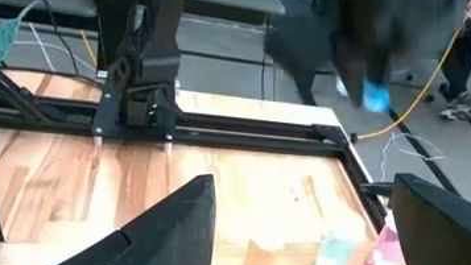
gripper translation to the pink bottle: 8.7 cm right, 19.2 cm down, 20.7 cm forward
